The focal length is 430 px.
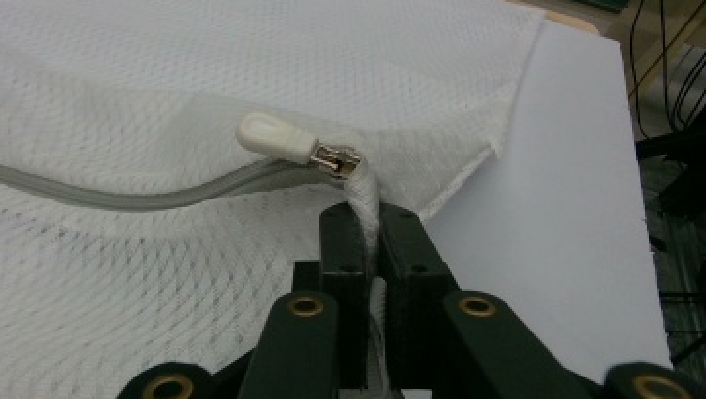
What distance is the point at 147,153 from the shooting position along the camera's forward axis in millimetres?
199

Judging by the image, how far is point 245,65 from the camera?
273mm

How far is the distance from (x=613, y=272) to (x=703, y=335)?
108.2cm

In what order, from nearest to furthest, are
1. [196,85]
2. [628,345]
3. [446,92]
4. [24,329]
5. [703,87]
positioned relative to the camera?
[24,329] < [628,345] < [196,85] < [446,92] < [703,87]

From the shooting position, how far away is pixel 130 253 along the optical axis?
0.165 metres

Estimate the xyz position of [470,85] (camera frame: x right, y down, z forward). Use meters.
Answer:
(0.081, -0.080, 0.304)

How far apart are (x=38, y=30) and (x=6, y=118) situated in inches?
3.61

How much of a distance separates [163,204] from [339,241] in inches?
4.69

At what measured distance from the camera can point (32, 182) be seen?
18.1 centimetres

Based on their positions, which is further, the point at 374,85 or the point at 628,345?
the point at 374,85

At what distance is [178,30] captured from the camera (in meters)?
0.287

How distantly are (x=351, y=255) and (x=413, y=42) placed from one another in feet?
0.955

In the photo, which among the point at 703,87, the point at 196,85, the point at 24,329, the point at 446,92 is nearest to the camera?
the point at 24,329

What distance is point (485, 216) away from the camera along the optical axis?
8.76 inches

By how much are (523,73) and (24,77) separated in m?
0.326

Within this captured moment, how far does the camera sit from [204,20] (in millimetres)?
301

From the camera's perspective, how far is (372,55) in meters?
0.308

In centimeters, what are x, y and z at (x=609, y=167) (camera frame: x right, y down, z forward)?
(15.7, -2.0, 27.1)

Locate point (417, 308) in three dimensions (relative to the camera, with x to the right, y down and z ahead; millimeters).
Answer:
(11, 19, 75)

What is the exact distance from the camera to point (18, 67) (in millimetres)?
227

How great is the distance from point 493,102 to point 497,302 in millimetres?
247

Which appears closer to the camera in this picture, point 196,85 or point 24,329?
point 24,329
